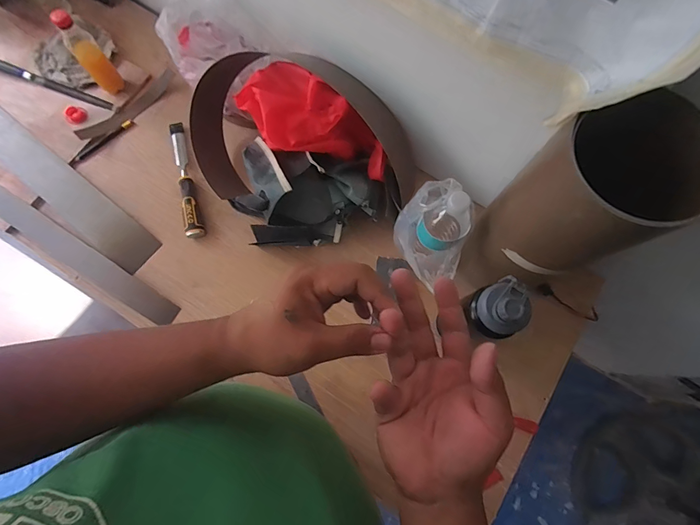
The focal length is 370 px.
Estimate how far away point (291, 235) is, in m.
0.714
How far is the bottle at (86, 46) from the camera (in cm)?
74.2
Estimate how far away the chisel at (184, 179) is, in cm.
77.3
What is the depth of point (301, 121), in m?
0.616
